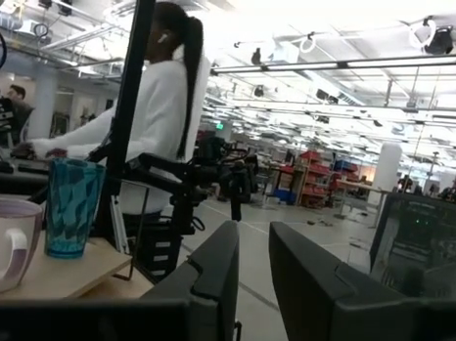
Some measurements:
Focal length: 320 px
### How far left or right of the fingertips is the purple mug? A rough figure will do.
left 0.28 meters

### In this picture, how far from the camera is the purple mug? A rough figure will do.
0.37 meters

